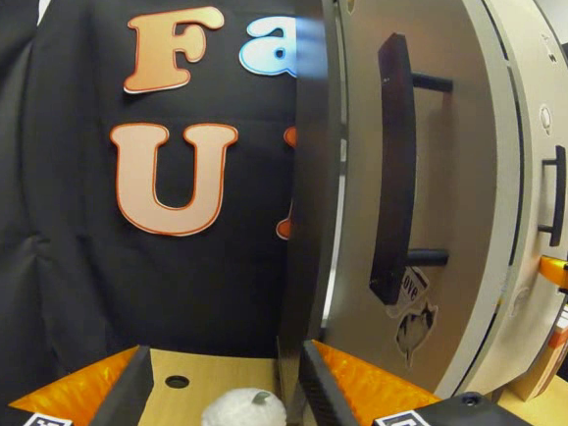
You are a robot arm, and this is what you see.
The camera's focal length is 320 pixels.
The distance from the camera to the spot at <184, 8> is 68.5 cm.
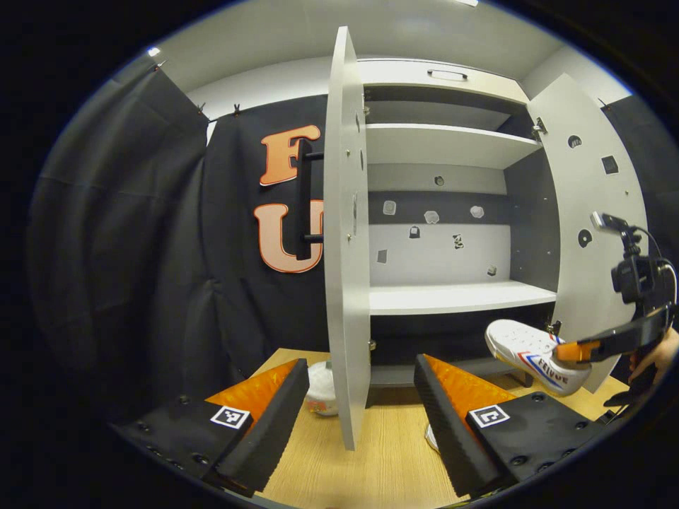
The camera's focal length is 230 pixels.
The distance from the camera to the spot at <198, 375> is 62.8 cm.
